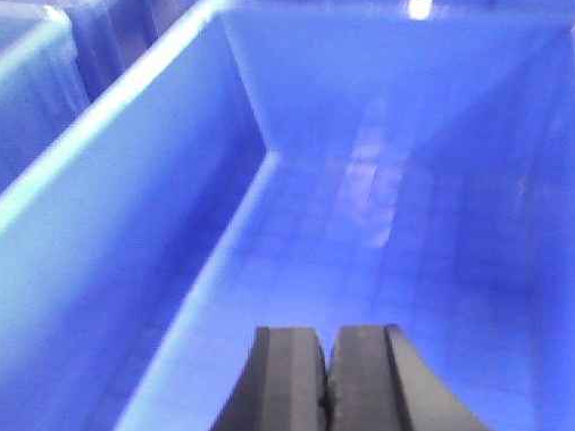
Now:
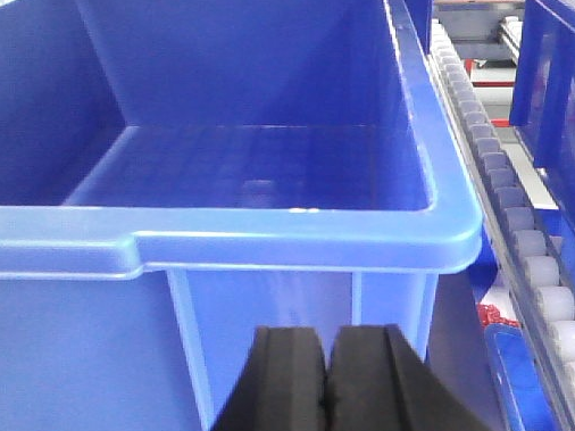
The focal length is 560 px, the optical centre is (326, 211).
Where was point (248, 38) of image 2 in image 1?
[404, 81]
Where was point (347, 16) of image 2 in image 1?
[523, 67]
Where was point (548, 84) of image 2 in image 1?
out of view
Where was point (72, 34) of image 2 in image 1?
[224, 72]
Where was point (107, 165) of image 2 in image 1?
[248, 208]
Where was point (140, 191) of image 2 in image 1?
[280, 249]
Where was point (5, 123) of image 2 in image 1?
[159, 187]
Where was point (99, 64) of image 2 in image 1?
[247, 95]
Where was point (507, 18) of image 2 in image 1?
out of view
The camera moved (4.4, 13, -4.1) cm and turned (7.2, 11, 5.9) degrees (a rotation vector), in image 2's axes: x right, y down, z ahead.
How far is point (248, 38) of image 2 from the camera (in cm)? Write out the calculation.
Match in image 1: (404, 81)
Lens distortion: small
Corrected for the turn = (404, 81) rotated by (-7.2, -11, -5.9) degrees = (286, 152)
Parallax in y = 152 - 38 = 114 px
Pixels from centre = 152 - 211 = -59 px
Depth = (focal length × move down - pixels from centre × move ahead) / parallax = (560 × 13 - (-59) × (-4.1)) / 114 = (7280 - 241.9) / 114 = 7038.1 / 114 = 61.7 cm
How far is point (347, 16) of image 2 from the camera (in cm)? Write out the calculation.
Match in image 1: (523, 67)
Lens distortion: small
Corrected for the turn = (523, 67) rotated by (-7.2, -11, -5.9) degrees = (394, 132)
Parallax in y = 132 - 16 = 116 px
Pixels from centre = 132 - 211 = -79 px
Depth = (focal length × move down - pixels from centre × move ahead) / parallax = (560 × 13 - (-79) × (-4.1)) / 116 = (7280 - 323.9) / 116 = 6956.1 / 116 = 60.0 cm
